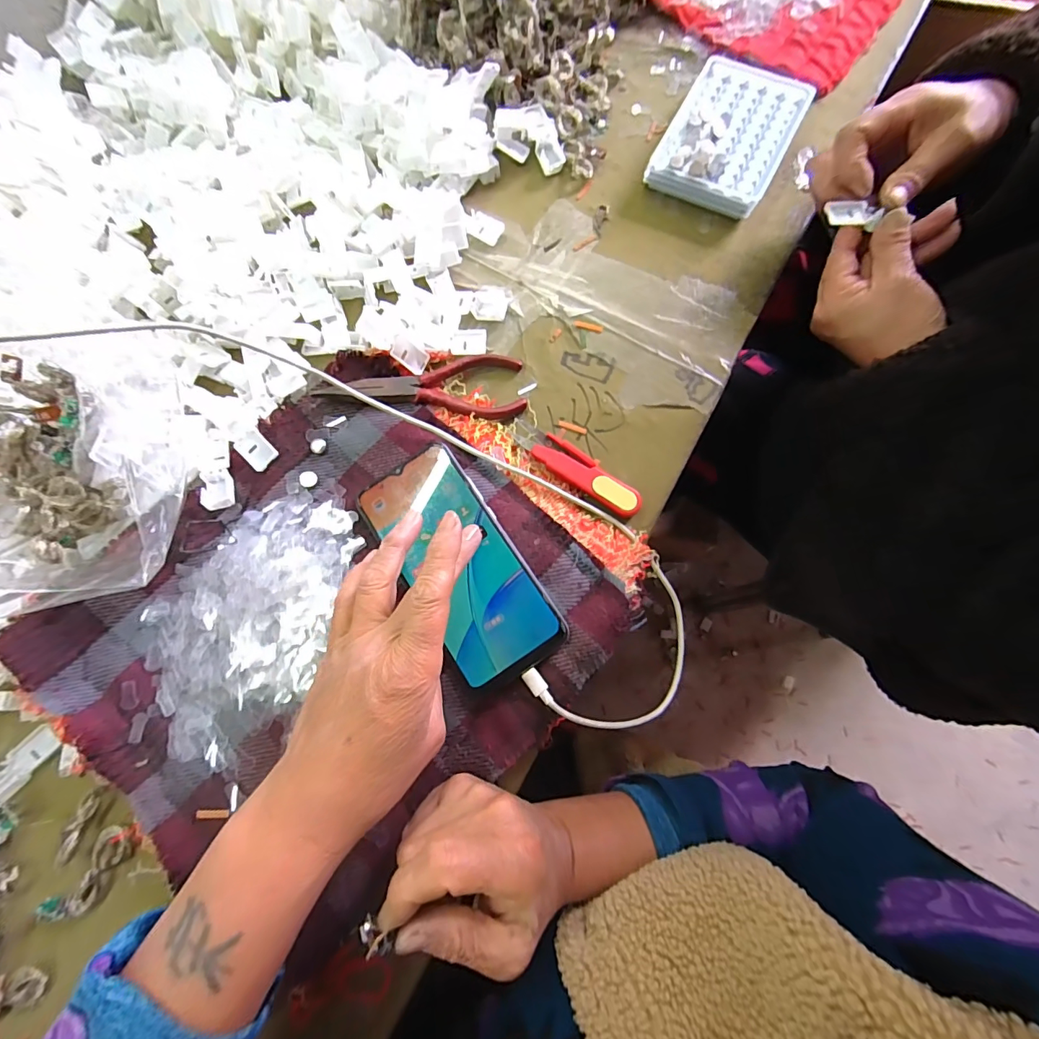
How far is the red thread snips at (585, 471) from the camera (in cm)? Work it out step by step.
Edge pixels: (535, 443), (639, 511)
Actual size across the line of sight ≈ 8.9 cm
Size in pixels = √((639 - 535)² + (511 - 443)²) = 124 px
Focal length ≈ 470 px
Depth = focal length · actual size / size in pixels = 470 · 8.9 / 124 = 33.7 cm
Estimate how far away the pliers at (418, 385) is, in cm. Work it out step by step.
Edge pixels: (312, 391), (525, 407)
Actual size across the line of sight ≈ 15.8 cm
Size in pixels = √((525 - 312)² + (407 - 391)²) = 214 px
Depth = focal length · actual size / size in pixels = 470 · 15.8 / 214 = 34.7 cm
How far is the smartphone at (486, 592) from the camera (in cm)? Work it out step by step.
Edge pixels: (397, 472), (527, 671)
Actual size across the line of sight ≈ 15.6 cm
Size in pixels = √((527 - 397)² + (671 - 472)²) = 238 px
Depth = focal length · actual size / size in pixels = 470 · 15.6 / 238 = 30.8 cm
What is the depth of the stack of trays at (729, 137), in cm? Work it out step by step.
Edge pixels: (762, 69), (692, 204)
Actual size across the line of sight ≈ 13.0 cm
Size in pixels = √((762 - 692)² + (204 - 69)²) = 152 px
Depth = focal length · actual size / size in pixels = 470 · 13.0 / 152 = 40.2 cm
